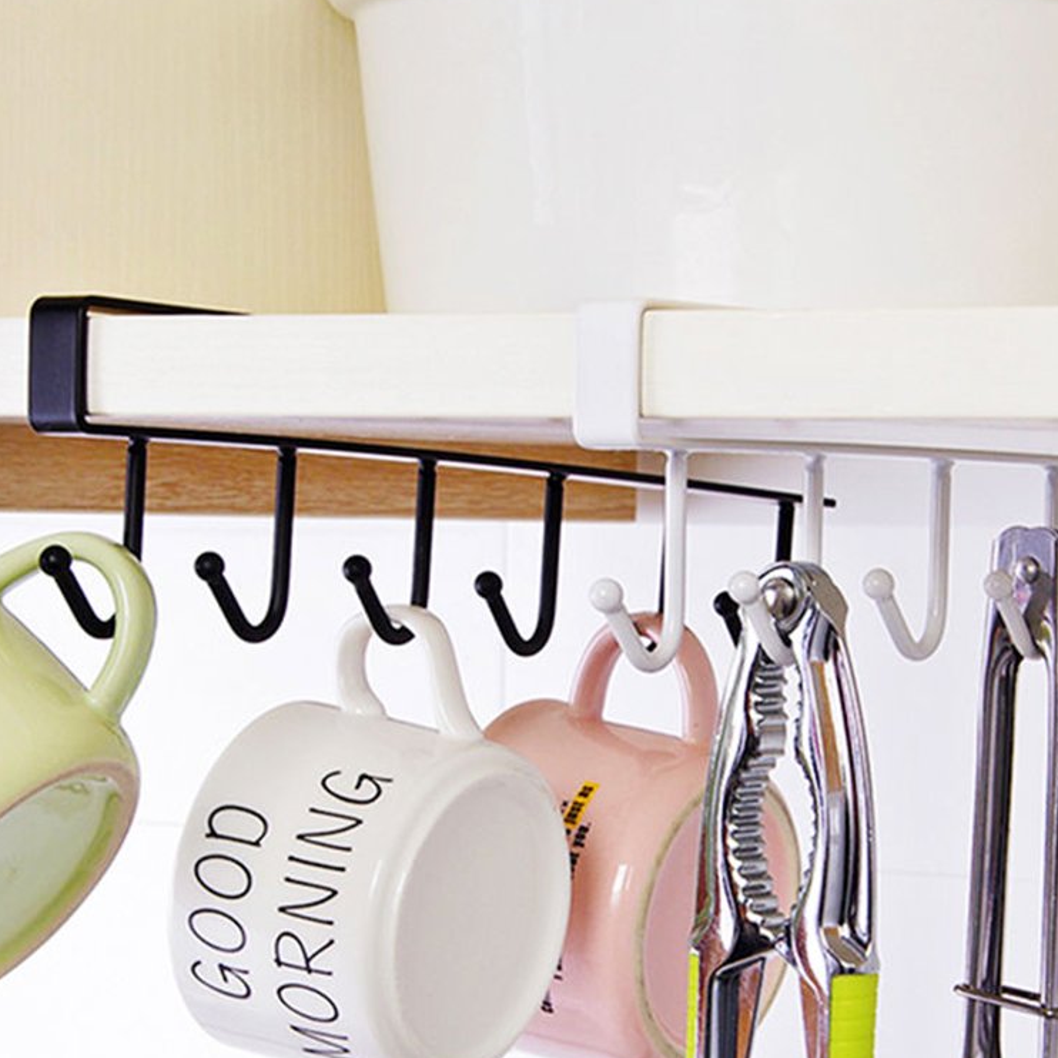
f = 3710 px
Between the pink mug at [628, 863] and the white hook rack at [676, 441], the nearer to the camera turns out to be the white hook rack.
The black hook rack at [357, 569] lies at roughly 0.908 m from the camera.
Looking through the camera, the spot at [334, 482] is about 1.129 m away.
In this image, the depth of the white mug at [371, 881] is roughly 0.905 m.
